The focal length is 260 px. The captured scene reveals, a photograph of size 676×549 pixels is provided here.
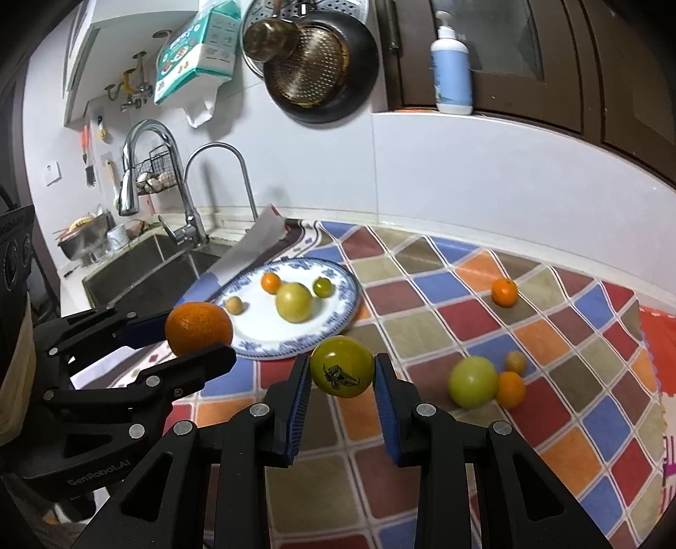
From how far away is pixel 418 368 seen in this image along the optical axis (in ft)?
0.85

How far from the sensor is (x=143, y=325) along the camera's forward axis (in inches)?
4.91

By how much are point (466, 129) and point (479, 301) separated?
10.19 inches

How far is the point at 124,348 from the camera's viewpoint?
31.9cm

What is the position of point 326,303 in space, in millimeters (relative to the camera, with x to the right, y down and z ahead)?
(-21, 18, 360)

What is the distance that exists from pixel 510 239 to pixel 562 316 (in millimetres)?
154

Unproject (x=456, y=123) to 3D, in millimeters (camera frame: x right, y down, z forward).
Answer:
(171, -250, 304)

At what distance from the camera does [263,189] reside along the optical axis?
0.56m

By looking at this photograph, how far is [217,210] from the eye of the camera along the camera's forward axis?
0.69 meters

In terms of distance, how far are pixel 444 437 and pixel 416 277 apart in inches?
13.68

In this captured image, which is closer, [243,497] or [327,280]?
[243,497]

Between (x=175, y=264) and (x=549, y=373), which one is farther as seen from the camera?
(x=175, y=264)

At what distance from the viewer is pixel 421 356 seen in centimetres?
27.3

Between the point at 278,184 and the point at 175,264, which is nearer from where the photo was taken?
the point at 278,184

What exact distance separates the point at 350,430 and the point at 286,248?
391 mm

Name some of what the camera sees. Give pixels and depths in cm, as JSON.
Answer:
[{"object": "green tomato", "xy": [342, 366], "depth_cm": 10.9}, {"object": "blue-rimmed plate", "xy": [342, 313], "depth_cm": 32.6}]

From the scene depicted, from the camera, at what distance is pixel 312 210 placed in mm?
531

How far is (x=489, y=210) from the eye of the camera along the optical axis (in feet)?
1.17
